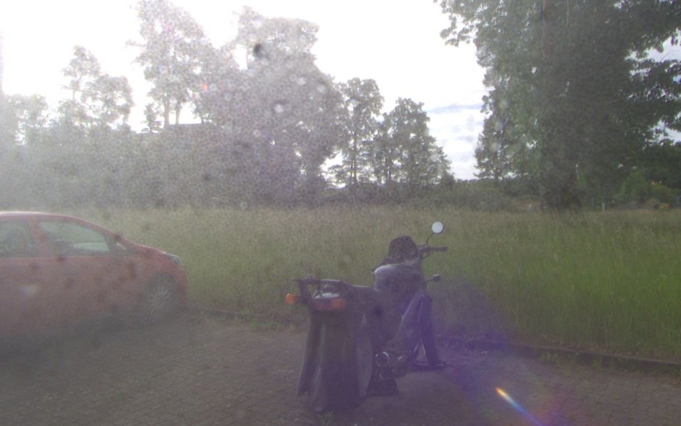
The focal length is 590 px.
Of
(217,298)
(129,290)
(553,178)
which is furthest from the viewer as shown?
(553,178)

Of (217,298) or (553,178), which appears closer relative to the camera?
(217,298)

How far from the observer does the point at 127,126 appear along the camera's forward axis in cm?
7324

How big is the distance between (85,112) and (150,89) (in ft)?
73.4

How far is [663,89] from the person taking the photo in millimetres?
25179

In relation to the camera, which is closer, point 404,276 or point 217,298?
point 404,276

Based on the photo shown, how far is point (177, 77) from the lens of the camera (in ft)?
158

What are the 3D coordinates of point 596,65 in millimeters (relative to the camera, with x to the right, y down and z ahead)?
(8063, -4502, 18891)

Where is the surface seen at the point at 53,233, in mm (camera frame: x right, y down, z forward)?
(-3801, 258, 7777)

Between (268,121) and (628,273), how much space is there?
4930cm

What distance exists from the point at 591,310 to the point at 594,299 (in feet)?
0.61

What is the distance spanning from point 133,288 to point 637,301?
5.66m

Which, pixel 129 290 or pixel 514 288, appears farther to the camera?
pixel 129 290

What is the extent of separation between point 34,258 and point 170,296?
1986mm

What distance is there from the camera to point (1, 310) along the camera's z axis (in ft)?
19.0

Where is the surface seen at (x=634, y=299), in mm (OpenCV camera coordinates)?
(3040, 857, 6257)

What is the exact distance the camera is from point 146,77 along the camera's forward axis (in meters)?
53.0

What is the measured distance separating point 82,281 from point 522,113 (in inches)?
998

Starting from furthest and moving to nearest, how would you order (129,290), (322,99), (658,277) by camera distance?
(322,99) > (129,290) > (658,277)

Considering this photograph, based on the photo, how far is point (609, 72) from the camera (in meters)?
19.7

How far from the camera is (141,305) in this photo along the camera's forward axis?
729 cm

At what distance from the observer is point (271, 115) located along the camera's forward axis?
54750 mm

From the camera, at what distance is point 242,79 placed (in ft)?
189
